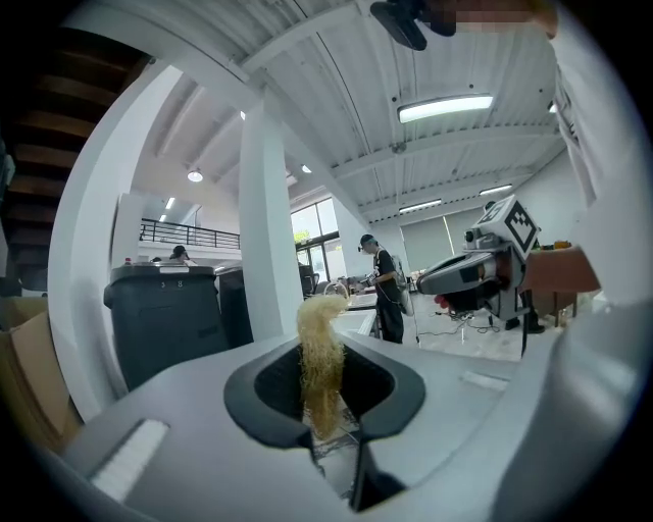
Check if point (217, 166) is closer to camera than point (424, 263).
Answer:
Yes
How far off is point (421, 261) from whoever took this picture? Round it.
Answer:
Its depth is about 15 feet.
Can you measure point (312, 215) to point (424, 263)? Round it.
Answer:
They're about 14 feet apart.
